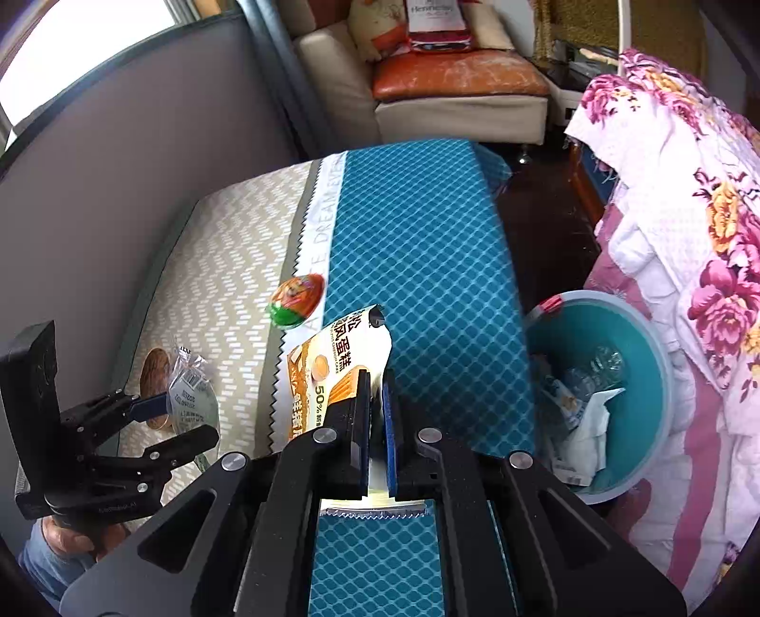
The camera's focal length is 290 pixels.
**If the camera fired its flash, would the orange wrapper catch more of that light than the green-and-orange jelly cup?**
yes

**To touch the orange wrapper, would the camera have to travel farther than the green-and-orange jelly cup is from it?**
no

